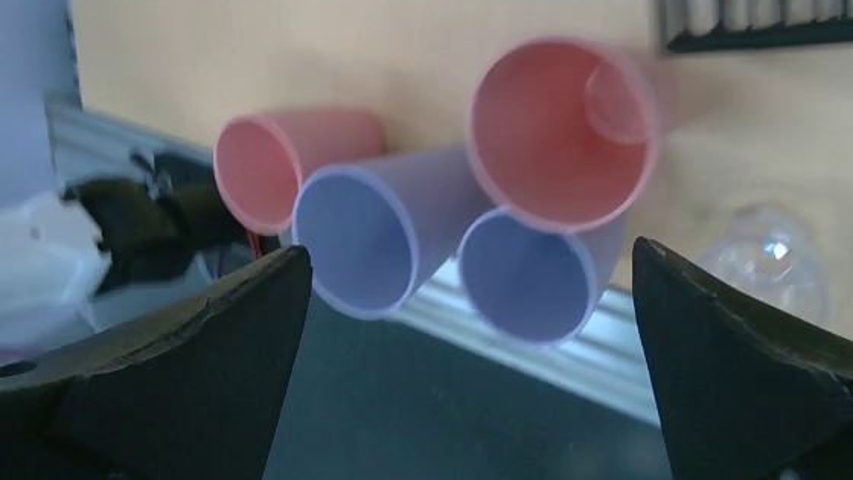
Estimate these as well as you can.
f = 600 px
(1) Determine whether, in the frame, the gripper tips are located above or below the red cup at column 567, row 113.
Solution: The gripper tips appear below the red cup at column 567, row 113 in the frame.
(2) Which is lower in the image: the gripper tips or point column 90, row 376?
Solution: In the image, point column 90, row 376 appears lower than the gripper tips.
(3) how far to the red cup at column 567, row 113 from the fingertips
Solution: It measures 213 mm.
